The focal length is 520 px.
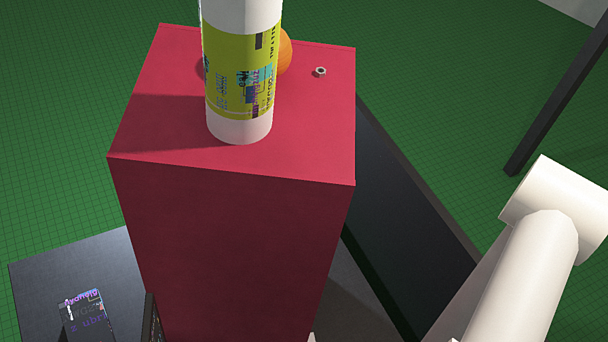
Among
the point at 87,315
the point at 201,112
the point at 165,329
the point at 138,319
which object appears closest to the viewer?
the point at 201,112

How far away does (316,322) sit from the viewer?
108.9 centimetres

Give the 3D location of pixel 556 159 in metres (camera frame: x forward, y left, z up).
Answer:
(2.475, -1.206, 0.057)

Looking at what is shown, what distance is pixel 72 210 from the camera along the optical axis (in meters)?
2.02

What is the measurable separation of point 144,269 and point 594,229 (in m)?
0.57

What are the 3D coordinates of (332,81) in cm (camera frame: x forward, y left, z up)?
(66.4, -3.6, 11.5)

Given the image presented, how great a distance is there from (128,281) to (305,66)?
677mm

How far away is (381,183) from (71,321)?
0.67 metres

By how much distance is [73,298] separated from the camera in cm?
99.7

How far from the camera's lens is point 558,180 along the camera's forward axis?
0.54 meters

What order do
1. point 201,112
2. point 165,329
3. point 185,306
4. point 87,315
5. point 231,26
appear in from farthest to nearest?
1. point 87,315
2. point 165,329
3. point 185,306
4. point 201,112
5. point 231,26

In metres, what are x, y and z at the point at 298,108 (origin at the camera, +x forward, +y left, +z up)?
(0.626, 0.007, 0.075)

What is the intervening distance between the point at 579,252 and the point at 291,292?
39.6cm

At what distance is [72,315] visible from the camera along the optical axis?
3.204 ft

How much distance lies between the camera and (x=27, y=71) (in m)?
2.46

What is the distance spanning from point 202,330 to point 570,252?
2.062ft

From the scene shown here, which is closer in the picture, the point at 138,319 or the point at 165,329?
the point at 165,329

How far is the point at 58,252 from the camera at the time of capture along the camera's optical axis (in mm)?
1124

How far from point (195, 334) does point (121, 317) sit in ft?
0.70

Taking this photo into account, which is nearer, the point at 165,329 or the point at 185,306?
the point at 185,306

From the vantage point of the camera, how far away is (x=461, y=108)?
8.623 feet

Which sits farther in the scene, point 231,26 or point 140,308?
point 140,308

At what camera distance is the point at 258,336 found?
918mm
